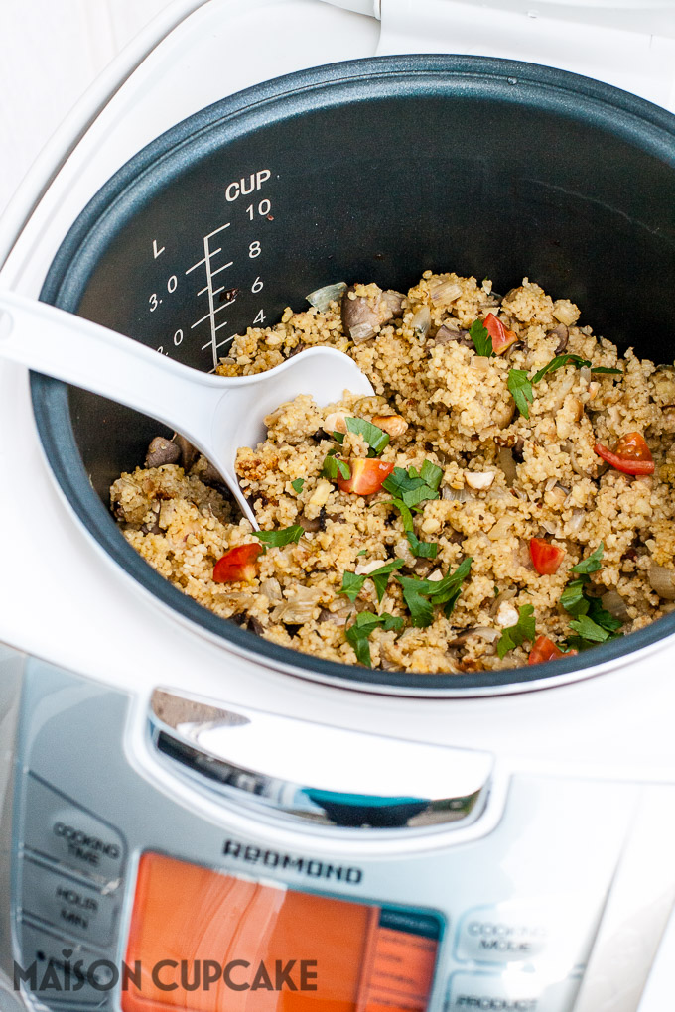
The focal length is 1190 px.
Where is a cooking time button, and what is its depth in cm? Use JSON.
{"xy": [70, 832], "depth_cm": 35.0}
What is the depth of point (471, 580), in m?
0.46
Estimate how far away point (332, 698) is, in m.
0.35
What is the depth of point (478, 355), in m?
0.51
